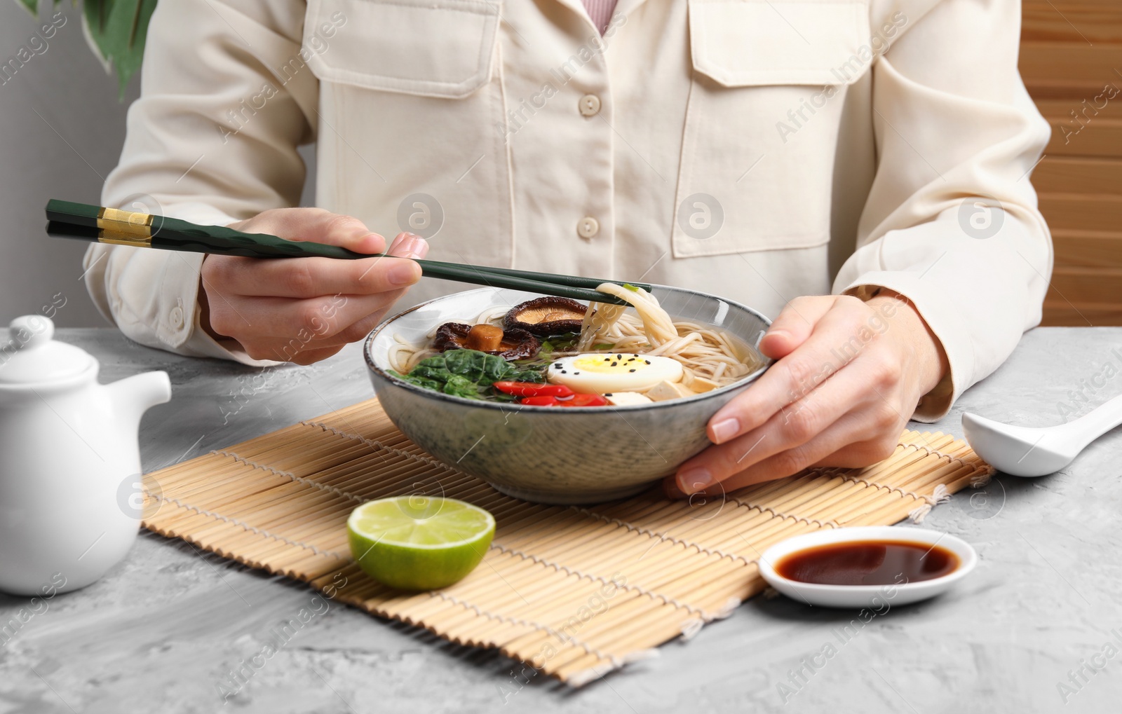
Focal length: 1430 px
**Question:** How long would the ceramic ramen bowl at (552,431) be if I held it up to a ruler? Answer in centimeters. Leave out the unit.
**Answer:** 15.2

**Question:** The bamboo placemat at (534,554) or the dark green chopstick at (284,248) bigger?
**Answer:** bamboo placemat

